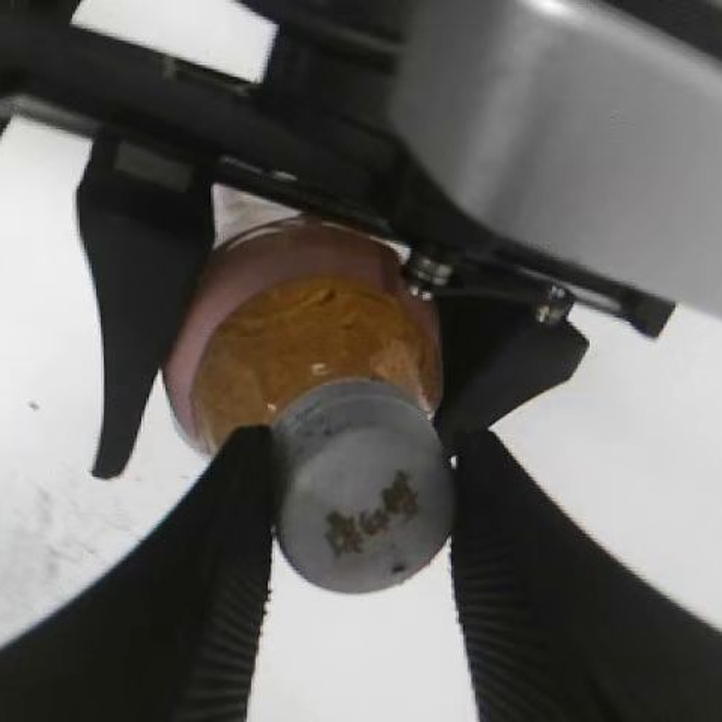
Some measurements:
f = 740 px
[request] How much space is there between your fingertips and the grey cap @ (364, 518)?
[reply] 1.3 centimeters
